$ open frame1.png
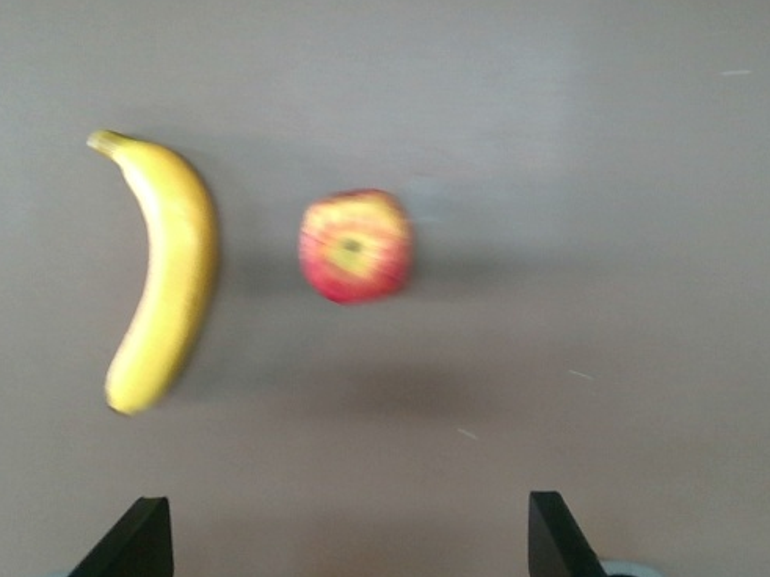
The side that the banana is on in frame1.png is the left.
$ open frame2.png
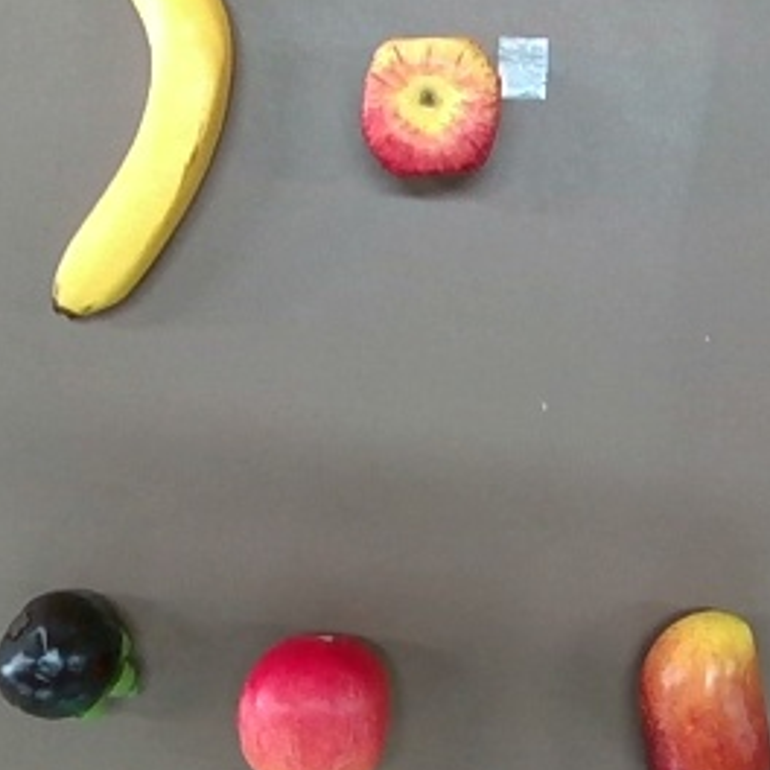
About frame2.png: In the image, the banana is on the left.
